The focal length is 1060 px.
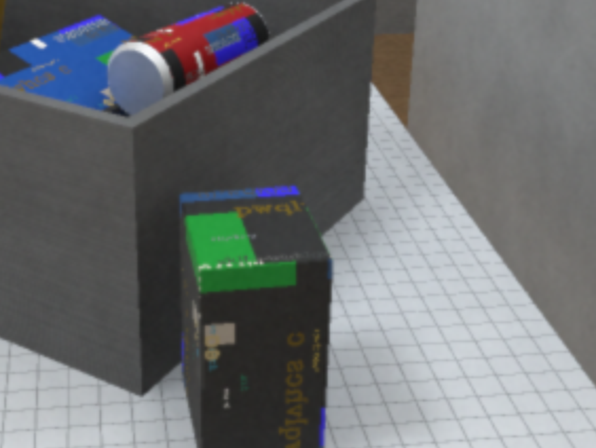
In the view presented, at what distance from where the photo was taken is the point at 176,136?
1.903ft

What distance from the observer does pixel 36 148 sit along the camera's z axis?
1.904ft

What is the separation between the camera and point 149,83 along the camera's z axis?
2.211 feet

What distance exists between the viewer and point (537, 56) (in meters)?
0.86

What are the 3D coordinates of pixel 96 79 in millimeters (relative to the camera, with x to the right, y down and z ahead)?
(-139, -99, 718)

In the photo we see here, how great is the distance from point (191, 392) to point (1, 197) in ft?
0.52

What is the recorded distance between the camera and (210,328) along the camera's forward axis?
1.730 feet

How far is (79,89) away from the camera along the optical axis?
2.298ft

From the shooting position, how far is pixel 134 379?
2.025ft

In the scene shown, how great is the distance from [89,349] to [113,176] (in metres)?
0.12

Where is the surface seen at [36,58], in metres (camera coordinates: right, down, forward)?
(-0.180, -0.114, 0.714)

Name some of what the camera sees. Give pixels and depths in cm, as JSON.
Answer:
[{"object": "box", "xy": [254, 326], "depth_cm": 53.2}, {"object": "can", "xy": [182, 53], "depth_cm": 68.3}]

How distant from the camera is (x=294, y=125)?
2.328ft
